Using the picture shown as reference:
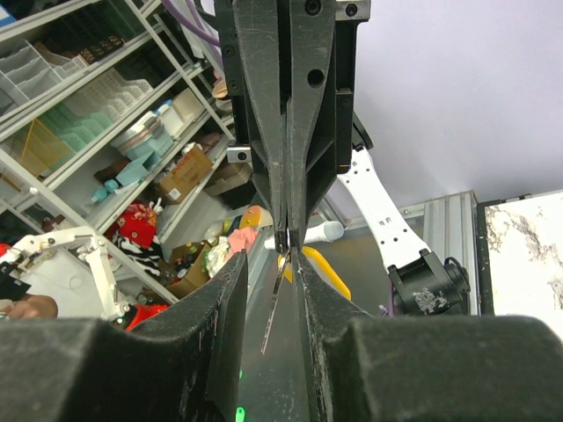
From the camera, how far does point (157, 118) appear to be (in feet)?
7.237

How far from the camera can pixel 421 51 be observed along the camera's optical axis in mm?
534

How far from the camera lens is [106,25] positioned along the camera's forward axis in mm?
2220

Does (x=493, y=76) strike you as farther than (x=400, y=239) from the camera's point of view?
Yes

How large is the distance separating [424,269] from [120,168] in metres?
2.174

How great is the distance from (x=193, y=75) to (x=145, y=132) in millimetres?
698

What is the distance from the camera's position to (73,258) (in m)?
2.052

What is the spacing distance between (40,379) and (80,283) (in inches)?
93.45

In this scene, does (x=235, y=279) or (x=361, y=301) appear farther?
(x=361, y=301)

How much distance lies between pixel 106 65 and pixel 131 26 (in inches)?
16.61

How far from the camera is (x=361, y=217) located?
0.822m

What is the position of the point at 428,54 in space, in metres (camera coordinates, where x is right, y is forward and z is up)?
(0.226, 0.534, 0.248)

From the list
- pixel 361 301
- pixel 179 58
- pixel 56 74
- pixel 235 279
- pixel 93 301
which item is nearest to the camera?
pixel 235 279

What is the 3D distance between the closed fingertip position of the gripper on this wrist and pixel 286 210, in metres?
0.023

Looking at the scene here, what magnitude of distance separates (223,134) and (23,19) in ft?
4.550

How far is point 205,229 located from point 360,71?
2392mm

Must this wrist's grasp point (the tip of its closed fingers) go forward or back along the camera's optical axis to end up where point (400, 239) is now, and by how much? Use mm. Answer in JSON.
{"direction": "forward", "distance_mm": 321}

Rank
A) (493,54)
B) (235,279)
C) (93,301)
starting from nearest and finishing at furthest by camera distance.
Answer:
(235,279), (493,54), (93,301)

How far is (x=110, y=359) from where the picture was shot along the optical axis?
4.1cm

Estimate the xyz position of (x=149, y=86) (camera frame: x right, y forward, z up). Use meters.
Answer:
(-0.935, 2.394, 0.882)

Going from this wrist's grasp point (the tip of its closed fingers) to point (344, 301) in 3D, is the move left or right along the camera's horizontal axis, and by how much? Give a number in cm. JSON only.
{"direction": "right", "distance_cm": 2.2}

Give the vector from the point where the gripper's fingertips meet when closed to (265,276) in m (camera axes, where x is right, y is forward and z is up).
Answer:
(-0.041, 0.730, -0.142)

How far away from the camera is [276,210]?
0.507ft

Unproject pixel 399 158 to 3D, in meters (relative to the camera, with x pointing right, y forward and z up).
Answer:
(0.232, 0.689, 0.109)

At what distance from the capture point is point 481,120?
1.906 ft

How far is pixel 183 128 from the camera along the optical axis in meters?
2.419

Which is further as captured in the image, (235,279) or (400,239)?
(400,239)
